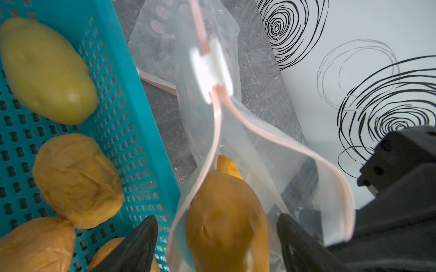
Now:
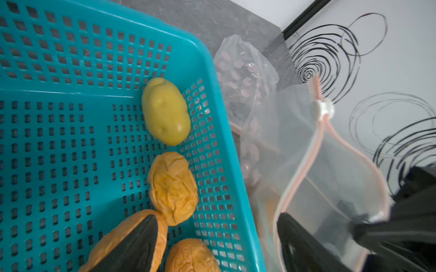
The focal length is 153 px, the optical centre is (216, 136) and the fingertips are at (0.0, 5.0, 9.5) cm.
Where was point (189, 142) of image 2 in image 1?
[102, 116]
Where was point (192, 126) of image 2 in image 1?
[99, 94]
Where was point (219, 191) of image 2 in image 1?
[143, 177]
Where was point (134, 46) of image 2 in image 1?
out of view
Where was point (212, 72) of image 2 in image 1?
[103, 6]
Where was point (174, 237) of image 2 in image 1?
[104, 237]
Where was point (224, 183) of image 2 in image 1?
[145, 167]
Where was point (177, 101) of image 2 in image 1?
[60, 55]
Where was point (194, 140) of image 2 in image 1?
[106, 114]
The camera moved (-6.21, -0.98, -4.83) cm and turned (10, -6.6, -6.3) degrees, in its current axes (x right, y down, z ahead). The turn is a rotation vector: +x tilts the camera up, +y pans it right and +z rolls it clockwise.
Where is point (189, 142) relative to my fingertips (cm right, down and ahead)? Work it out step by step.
Match in image 1: (102, 116)
Lens distortion: small
Without the rotation = (102, 116) rotated by (-10, 6.6, 6.3) degrees = (130, 133)
Disparity in x = 130 - 189 = -59 px
Pixels from centre = 130 - 216 = -86 px
Depth = (focal length × move right - pixels from centre × move ahead) / disparity = (153 × (-6.21) - (-86) × (-4.83)) / (-59) = (-950.13 - 415.38) / (-59) = -1365.51 / (-59) = 23.1 cm
Right of the camera ≈ -4.2 cm
Down from the camera ≈ 0.7 cm
From the fingertips = (right, down, depth) - fingertips = (-4.2, 0.7, 23.1) - (0.0, 5.0, 9.5) = (-4.2, -4.3, 13.6) cm
Would closing now pinch that exact spot? no
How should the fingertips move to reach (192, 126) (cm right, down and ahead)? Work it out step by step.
Match in image 1: (99, 94)
Lens distortion: small
Without the rotation = (99, 94) rotated by (-10, 6.6, 6.3) degrees = (131, 113)
Disparity in x = 131 - 192 = -61 px
Pixels from centre = 131 - 216 = -85 px
Depth = (focal length × move right - pixels from centre × move ahead) / disparity = (153 × (-6.21) - (-85) × (-4.83)) / (-61) = (-950.13 - 410.55) / (-61) = -1360.68 / (-61) = 22.3 cm
Right of the camera = (x - centre x) × depth / focal length = (192 - 216) × 22.3 / 153 = -3.5 cm
Down from the camera = (y - centre y) × depth / focal length = (126 - 136) × 22.3 / 153 = -1.5 cm
From the fingertips = (right, down, depth) - fingertips = (-3.5, -1.5, 22.3) - (0.0, 5.0, 9.5) = (-3.5, -6.5, 12.8) cm
Would closing now pinch that exact spot? no
